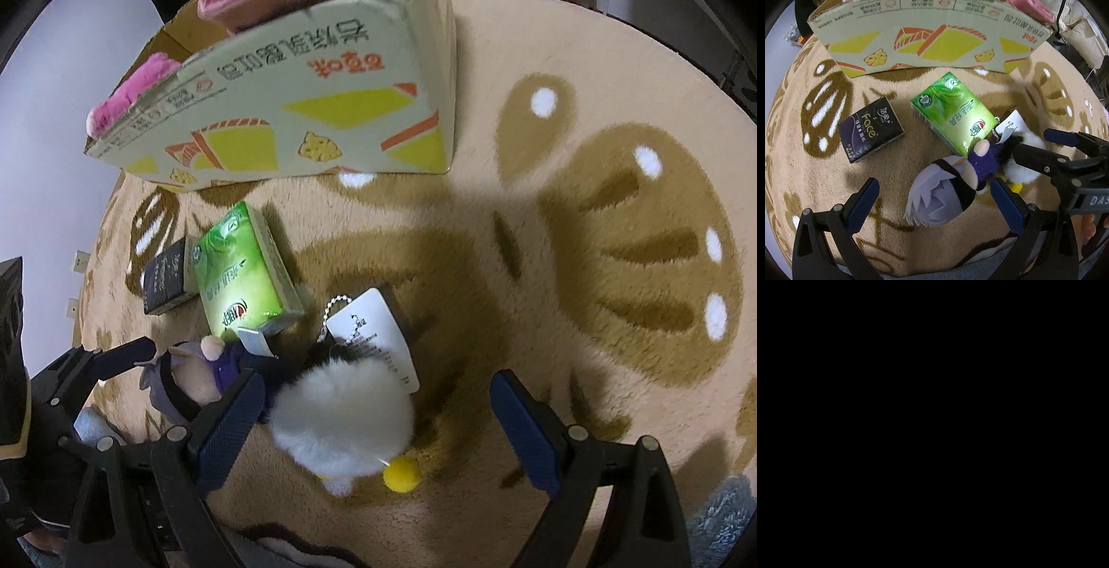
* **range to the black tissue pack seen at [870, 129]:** 11.6 centimetres
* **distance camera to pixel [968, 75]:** 15.8 centimetres
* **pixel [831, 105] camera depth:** 13.4 centimetres
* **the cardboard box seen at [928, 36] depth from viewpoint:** 9.7 centimetres
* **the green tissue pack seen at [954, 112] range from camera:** 11.6 centimetres
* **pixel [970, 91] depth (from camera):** 12.2 centimetres
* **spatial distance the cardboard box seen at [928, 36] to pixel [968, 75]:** 8.0 centimetres
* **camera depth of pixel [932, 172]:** 9.4 centimetres
